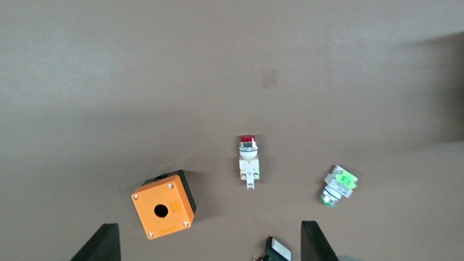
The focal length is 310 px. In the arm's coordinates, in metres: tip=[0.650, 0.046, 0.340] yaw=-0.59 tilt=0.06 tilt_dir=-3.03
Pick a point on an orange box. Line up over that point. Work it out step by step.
Orange box: pixel (164, 204)
Spot straight below the gripper: (235, 123)
Offset right in the image ≈ -0.107 m
Offset up in the image ≈ -0.111 m
Image right, in the arm's axes = (cos(yaw), sin(yaw)) = (cos(-0.59), sin(-0.59)) = (0.831, -0.556)
Image up, in the arm's axes = (-sin(yaw), cos(yaw)) = (0.556, 0.831)
Move = offset right * image right + offset up * image up = -0.107 * (0.831, -0.556) + (-0.111) * (0.556, 0.831) = (-0.151, -0.033) m
Goal = tip + move = (0.650, 0.046) + (-0.151, -0.033) = (0.499, 0.013) m
Length of the move = sqrt((-0.151)^2 + (-0.033)^2) = 0.155 m
Lined up before the move (within 0.02 m)? 0.155 >= 0.02, so no
